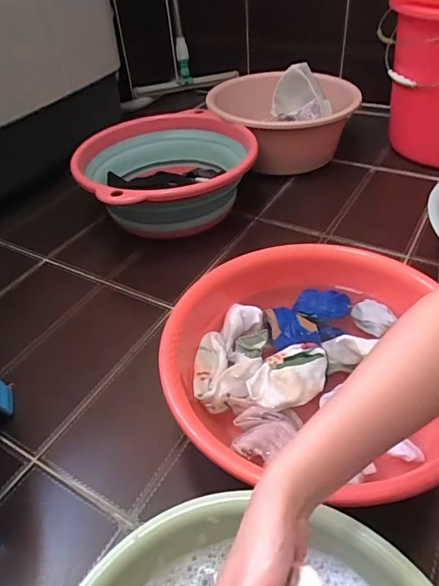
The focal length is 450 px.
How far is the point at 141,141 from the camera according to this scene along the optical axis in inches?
40.04

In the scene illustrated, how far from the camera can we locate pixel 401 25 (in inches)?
35.10

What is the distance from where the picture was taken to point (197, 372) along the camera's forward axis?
0.567 m

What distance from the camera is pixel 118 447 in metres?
0.607

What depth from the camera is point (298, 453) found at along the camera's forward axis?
0.992ft

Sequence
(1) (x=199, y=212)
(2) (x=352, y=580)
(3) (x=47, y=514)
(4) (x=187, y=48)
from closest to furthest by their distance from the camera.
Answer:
(2) (x=352, y=580), (3) (x=47, y=514), (1) (x=199, y=212), (4) (x=187, y=48)

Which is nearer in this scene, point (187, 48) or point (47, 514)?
point (47, 514)

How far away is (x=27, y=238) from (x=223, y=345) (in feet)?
2.181

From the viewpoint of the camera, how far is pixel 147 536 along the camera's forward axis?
372 millimetres

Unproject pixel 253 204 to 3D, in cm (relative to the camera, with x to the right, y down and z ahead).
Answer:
(7.8, -19.9, 101.8)

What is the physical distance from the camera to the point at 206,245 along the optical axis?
0.883 metres

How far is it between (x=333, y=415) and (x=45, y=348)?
0.523m

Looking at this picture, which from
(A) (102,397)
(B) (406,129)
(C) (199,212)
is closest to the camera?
(A) (102,397)

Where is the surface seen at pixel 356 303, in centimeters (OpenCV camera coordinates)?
(18.9, 1.5, 62.3)

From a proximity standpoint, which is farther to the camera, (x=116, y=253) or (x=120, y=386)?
(x=116, y=253)

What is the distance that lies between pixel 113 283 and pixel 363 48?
0.984 meters

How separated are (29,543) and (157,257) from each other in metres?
0.509

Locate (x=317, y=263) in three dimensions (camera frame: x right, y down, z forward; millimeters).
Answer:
(141, -42, 649)

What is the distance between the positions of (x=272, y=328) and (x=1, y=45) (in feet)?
3.229

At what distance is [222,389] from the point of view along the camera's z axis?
53.5cm

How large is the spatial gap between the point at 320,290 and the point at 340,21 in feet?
4.040

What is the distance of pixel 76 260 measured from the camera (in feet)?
2.855

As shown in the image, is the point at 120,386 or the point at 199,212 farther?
the point at 199,212
